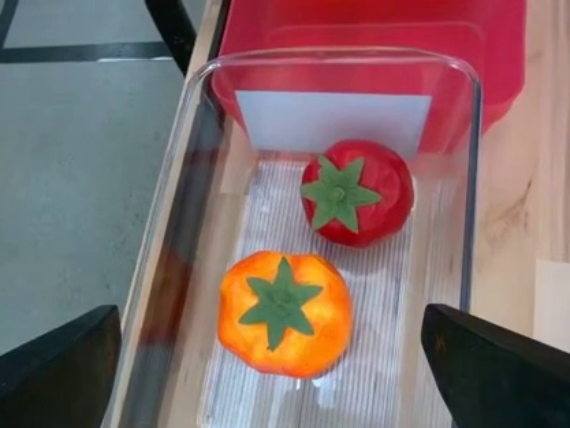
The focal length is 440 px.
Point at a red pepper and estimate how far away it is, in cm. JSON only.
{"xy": [357, 193], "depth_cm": 24.9}
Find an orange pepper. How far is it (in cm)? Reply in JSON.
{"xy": [285, 313], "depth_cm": 24.2}
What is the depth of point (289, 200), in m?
0.328
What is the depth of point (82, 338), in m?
0.086
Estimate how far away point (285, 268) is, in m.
0.250
